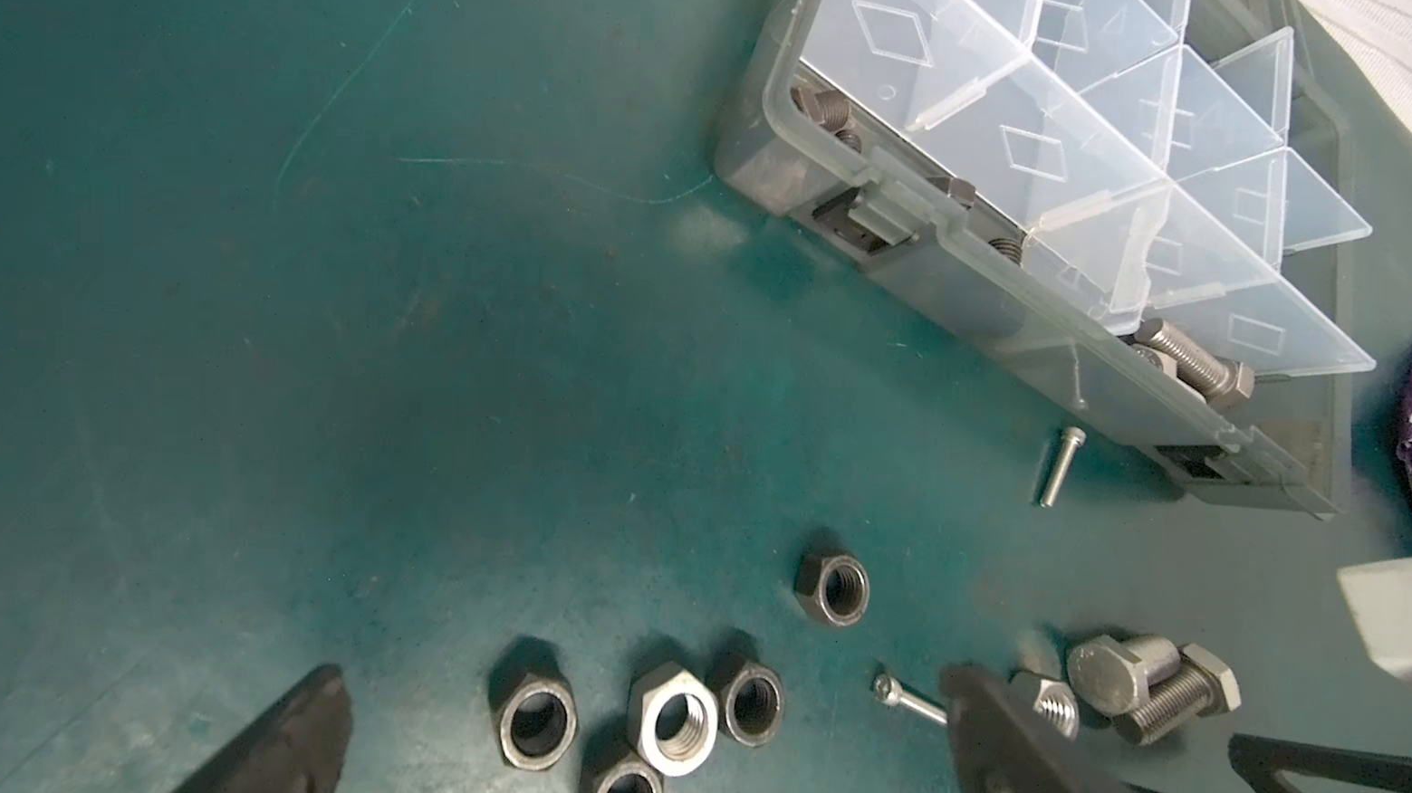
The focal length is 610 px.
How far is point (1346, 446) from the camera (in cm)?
26.1
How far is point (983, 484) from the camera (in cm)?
24.4
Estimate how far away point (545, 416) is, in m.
0.180
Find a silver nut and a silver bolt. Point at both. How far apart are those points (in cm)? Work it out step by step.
Silver nut: pixel (669, 683), depth ≈ 17.1 cm
Silver bolt: pixel (1074, 438), depth ≈ 26.1 cm
Offset in the image plane ≈ 18.5 cm
Depth offset = 26.1 - 17.1 = 9.0 cm
Total distance = √(offset in the image plane² + depth offset²) = √(18.5² + 9.0²) = 20.6 cm
